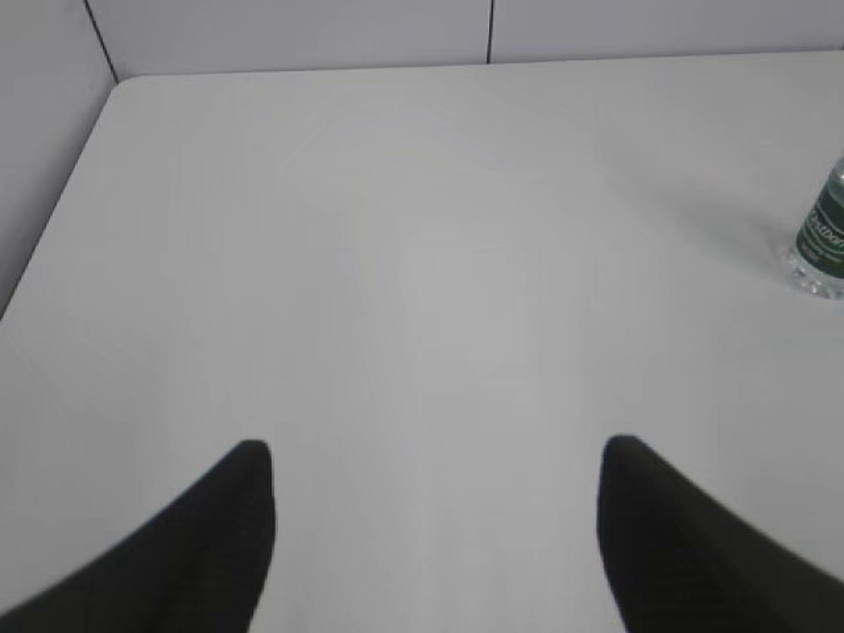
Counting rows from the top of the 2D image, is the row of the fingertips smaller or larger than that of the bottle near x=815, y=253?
larger
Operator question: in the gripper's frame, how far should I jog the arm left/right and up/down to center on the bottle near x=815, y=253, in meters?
right: 0.276, down: 0.064
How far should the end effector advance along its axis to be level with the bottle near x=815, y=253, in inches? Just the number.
13.7
